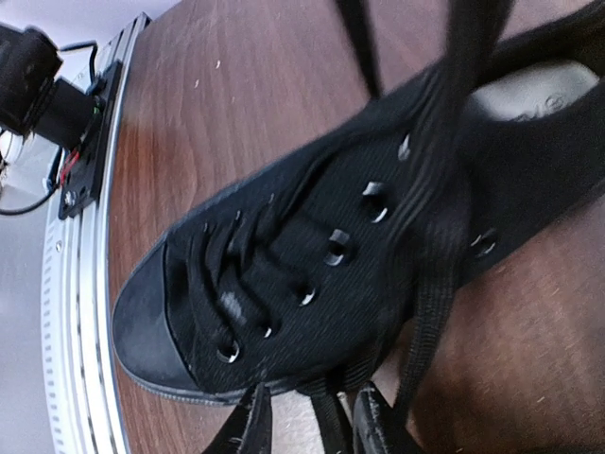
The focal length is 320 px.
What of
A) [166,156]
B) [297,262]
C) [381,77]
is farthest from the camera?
[166,156]

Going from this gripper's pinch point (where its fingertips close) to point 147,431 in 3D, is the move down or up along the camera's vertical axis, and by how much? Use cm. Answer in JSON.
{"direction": "down", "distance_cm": 7.1}

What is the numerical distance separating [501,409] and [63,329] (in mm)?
306

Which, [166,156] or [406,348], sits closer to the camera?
[406,348]

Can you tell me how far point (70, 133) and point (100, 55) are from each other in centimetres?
23.7

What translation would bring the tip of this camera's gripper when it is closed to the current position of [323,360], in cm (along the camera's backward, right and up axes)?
(0.1, 0.3, 1.3)

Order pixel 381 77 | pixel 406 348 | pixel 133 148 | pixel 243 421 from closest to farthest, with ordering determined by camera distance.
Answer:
pixel 243 421 < pixel 406 348 < pixel 381 77 < pixel 133 148

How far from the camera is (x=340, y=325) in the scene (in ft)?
0.290

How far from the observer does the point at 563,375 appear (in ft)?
0.277

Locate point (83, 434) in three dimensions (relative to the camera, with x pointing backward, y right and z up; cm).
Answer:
(-17.0, -17.5, -16.4)

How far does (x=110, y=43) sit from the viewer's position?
1.238 feet

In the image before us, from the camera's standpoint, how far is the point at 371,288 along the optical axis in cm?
8.7

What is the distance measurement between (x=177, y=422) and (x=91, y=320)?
0.367ft

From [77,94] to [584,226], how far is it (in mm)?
388

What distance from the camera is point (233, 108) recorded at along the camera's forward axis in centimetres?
19.4

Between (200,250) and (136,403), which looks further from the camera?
(136,403)

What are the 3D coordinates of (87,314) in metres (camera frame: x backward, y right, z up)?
(-0.201, -0.169, -0.069)

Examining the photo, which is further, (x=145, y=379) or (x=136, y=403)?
(x=136, y=403)

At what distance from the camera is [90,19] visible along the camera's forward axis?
1.092ft

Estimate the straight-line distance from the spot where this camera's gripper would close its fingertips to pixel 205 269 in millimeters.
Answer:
55

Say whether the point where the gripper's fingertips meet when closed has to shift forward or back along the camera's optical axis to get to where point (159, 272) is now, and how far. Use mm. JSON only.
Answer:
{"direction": "forward", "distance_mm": 21}

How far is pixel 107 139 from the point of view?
0.259m

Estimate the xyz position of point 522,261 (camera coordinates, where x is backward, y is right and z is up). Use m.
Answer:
(-0.105, 0.083, -0.014)

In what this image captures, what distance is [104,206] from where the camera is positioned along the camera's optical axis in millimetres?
227

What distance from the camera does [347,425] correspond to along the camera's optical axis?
0.365 ft

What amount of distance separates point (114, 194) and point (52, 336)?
14.8 centimetres

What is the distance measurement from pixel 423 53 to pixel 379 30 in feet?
0.117
